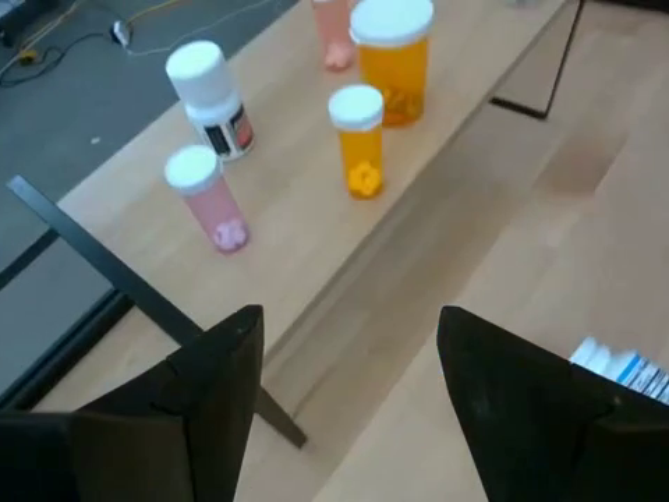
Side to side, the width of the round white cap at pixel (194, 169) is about 0.027 m.
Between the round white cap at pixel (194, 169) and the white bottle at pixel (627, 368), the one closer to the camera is the round white cap.
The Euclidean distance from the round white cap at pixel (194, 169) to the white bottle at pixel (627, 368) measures 0.295 m.
